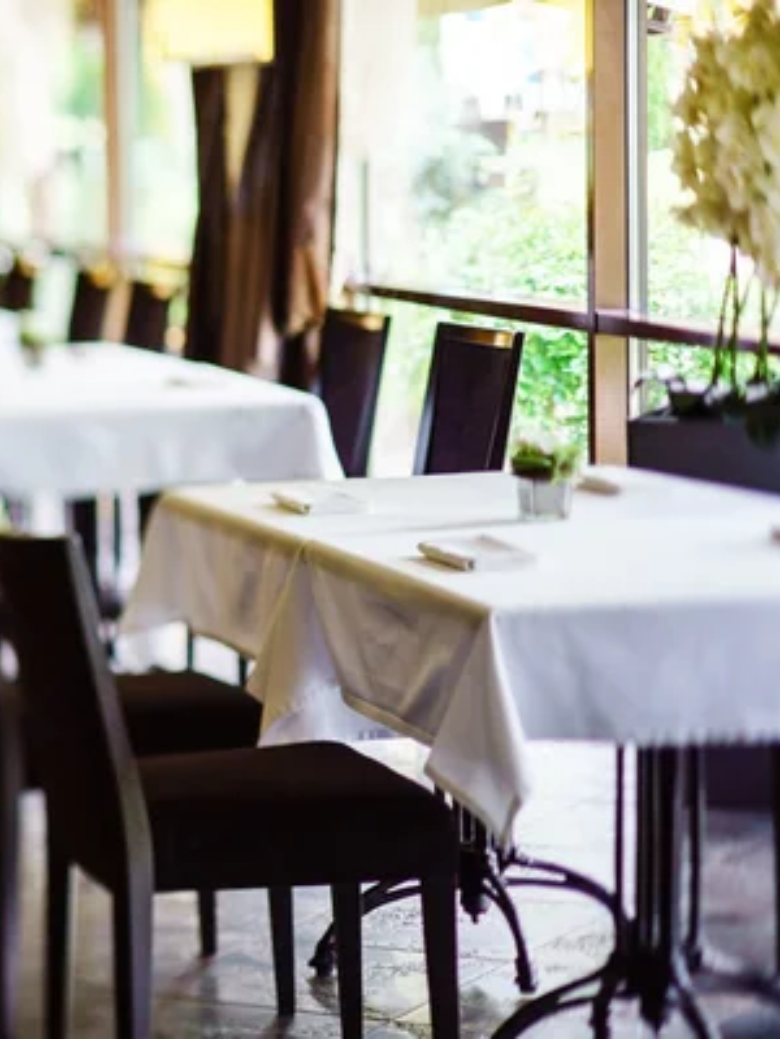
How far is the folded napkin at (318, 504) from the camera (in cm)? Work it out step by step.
Edges: (273, 502), (364, 502)
True size ≈ 13.6 cm
Size in pixels = 364 − 273 = 91 px
Focal length ≈ 2420 px
Depth = focal length × true size / size in pixels = 2420 × 13.6 / 91 = 361.7 cm
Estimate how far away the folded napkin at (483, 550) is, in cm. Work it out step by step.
Edges: (423, 558), (530, 552)
True size ≈ 13.5 cm
Size in pixels = √((530 − 423)² + (558 − 552)²) = 107 px
Depth = focal length × true size / size in pixels = 2420 × 13.5 / 107 = 305.3 cm
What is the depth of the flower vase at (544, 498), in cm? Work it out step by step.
Edges: (516, 498), (572, 498)
True size ≈ 7.7 cm
Size in pixels = 572 − 516 = 56 px
Depth = focal length × true size / size in pixels = 2420 × 7.7 / 56 = 332.8 cm
